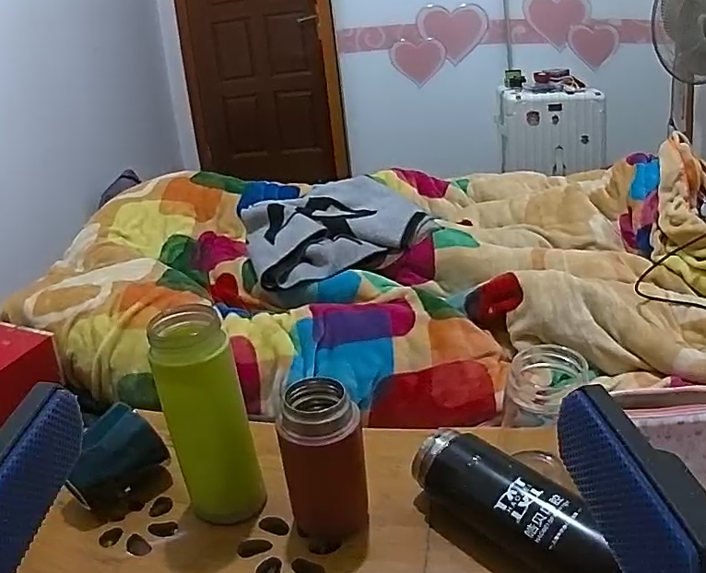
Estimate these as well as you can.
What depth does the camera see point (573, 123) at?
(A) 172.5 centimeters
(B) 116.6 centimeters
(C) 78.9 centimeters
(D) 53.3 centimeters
(A) 172.5 centimeters
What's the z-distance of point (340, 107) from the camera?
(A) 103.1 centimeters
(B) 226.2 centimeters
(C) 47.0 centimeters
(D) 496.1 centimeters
(B) 226.2 centimeters
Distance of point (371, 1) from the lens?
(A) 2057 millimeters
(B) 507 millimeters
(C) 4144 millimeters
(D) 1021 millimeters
(A) 2057 millimeters
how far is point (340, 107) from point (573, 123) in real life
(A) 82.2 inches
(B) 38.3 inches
(B) 38.3 inches
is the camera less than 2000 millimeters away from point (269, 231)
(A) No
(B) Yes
(B) Yes
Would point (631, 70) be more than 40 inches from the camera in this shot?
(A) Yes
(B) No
(A) Yes
